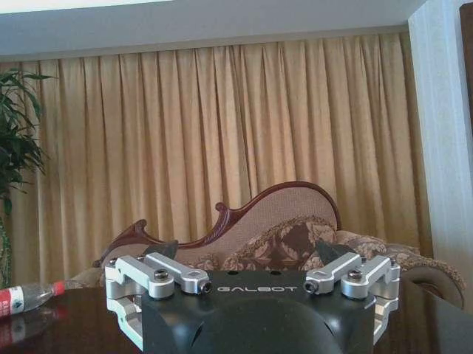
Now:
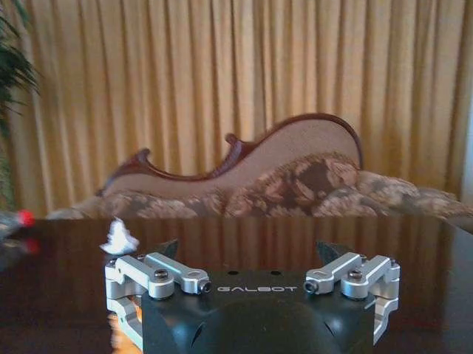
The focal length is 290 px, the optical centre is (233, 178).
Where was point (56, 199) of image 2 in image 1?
[50, 274]
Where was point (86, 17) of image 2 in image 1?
[90, 106]
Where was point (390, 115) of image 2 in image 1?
[361, 178]
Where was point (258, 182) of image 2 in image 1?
[247, 246]
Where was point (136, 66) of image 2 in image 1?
[133, 146]
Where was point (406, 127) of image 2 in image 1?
[376, 188]
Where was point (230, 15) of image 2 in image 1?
[215, 102]
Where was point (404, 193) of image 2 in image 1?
[374, 250]
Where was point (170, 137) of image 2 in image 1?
[163, 207]
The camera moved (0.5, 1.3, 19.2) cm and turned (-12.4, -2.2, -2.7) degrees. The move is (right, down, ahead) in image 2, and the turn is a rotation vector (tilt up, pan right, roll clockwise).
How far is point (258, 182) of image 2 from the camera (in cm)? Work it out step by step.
Match in image 1: (247, 246)
Lens distortion: small
Corrected for the turn = (247, 246) rotated by (12.4, 2.2, 2.7) degrees = (256, 183)
Shift in x = 256 − 258 = -2 px, too small to triangulate
Depth ≈ 160.0 cm
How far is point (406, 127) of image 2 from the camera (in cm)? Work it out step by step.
Match in image 1: (376, 188)
Lens distortion: small
Corrected for the turn = (376, 188) rotated by (12.4, 2.2, 2.7) degrees = (393, 132)
Shift in x = 393 − 406 = -13 px
Pixels from centre = 393 − 233 = 160 px
Depth = (focal length × move right − pixels from centre × move ahead) / shift = (290 × 0.5 − 160 × 19.2) / (-13) = (145 − 3072) / (-13) = -2927 / (-13) = 225.2 cm
